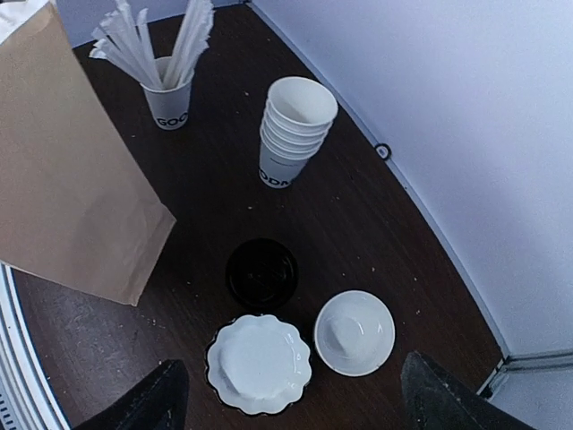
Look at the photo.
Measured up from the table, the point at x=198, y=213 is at 0.0 centimeters.
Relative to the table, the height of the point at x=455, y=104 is 18.8 centimeters.
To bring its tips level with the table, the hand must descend 33.5 centimeters.
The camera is 43.8 centimeters above the table.
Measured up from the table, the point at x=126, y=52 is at 17.6 centimeters.
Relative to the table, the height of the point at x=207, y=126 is 0.0 centimeters.
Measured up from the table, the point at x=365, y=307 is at 4.6 centimeters.
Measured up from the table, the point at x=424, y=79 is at 17.3 centimeters.
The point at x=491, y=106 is 23.7 centimeters above the table.
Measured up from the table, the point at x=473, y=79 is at 24.5 centimeters.
